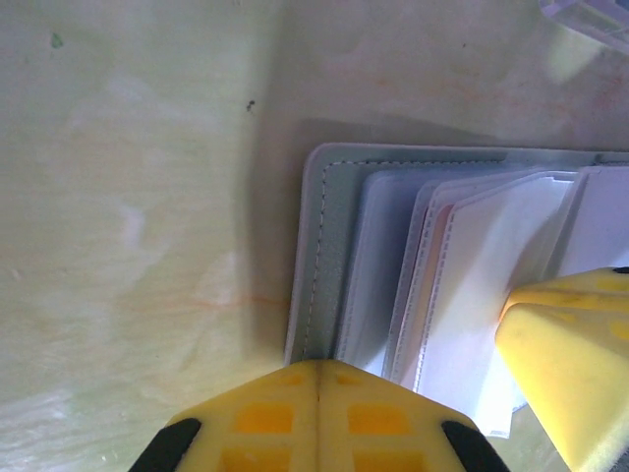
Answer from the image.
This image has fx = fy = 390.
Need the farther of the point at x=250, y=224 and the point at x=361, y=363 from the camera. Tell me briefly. The point at x=361, y=363 lies farther out.
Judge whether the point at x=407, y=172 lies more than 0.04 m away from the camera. Yes
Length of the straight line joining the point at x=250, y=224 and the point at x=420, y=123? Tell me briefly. Around 0.044 m.
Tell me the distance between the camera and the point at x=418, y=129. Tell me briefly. Roughly 0.087 m from the viewpoint.
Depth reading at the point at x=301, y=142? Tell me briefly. The depth is 0.074 m.
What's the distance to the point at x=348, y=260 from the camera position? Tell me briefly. 0.083 m.
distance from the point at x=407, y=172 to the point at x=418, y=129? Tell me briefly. 0.012 m
